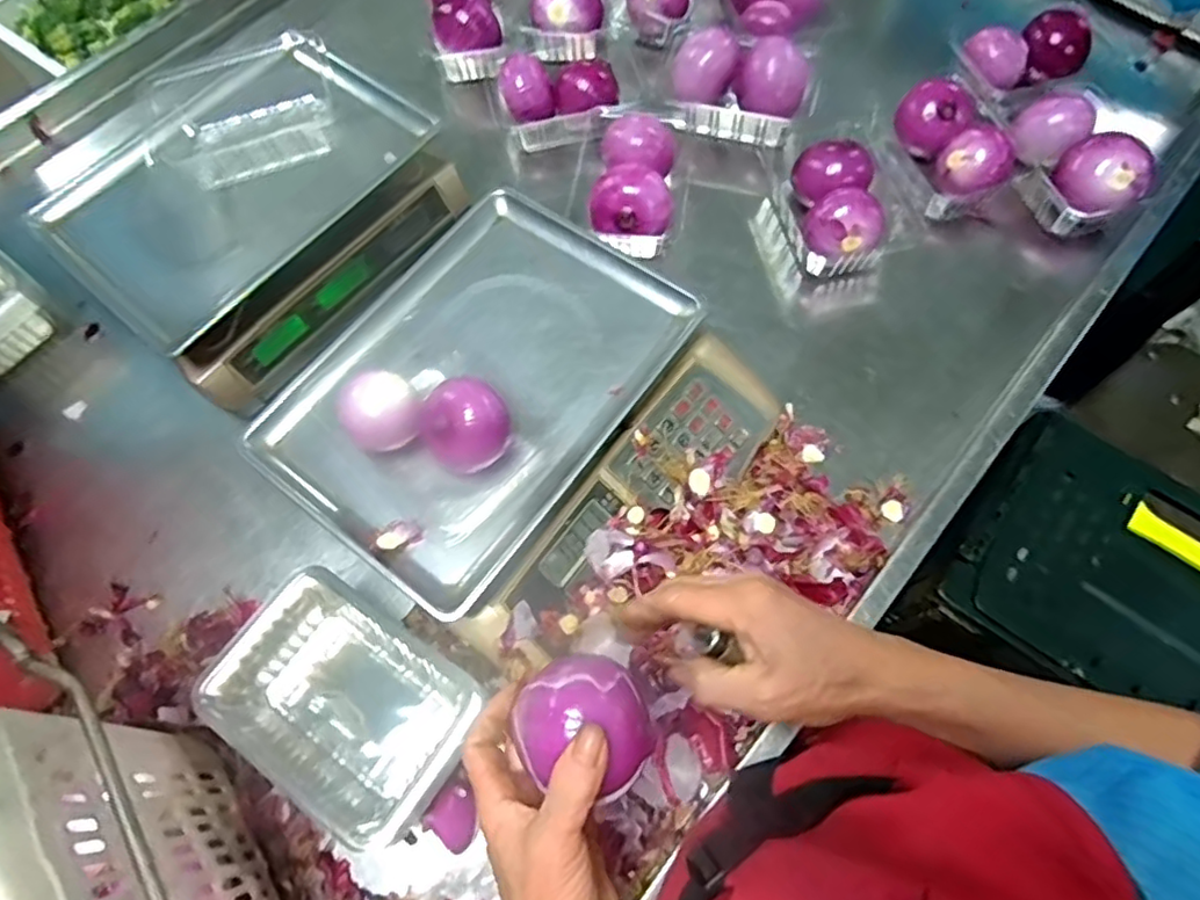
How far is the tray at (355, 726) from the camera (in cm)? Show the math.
Opposite edges: (239, 629), (437, 793)
Real size ≈ 19.5 cm
Apparent size = sqrt((437 - 239)^2 + (793 - 629)^2) = 257 px
Focal length ≈ 680 px
Distance from the camera = focal length * real size / apparent size = 680 * 19.5 / 257 = 51.6 cm
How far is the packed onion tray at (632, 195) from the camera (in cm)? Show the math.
Opposite edges: (653, 116), (621, 252)
Real size ≈ 14.9 cm
Apparent size = sqrt((653 - 621)^2 + (252 - 116)^2) = 140 px
Distance from the camera = focal length * real size / apparent size = 680 * 14.9 / 140 = 72.4 cm
